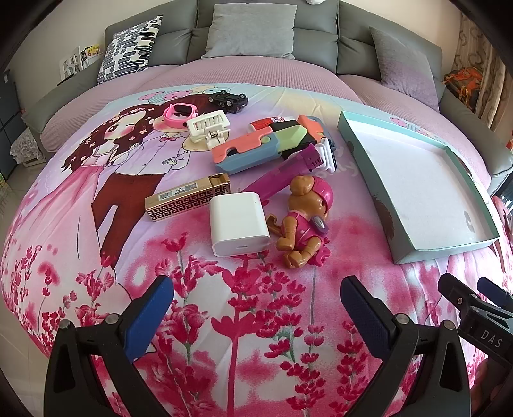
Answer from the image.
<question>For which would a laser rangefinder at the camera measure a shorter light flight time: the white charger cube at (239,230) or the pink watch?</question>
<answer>The white charger cube</answer>
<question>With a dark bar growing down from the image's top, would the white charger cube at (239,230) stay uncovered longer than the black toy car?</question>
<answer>Yes</answer>
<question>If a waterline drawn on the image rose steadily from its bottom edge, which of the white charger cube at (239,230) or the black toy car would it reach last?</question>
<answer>The black toy car</answer>
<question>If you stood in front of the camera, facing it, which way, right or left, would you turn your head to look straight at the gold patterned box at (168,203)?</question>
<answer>Right</answer>
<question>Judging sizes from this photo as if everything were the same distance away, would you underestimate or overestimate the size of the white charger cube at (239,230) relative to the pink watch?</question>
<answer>Overestimate</answer>
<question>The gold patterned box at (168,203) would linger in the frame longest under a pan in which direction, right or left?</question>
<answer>Left</answer>
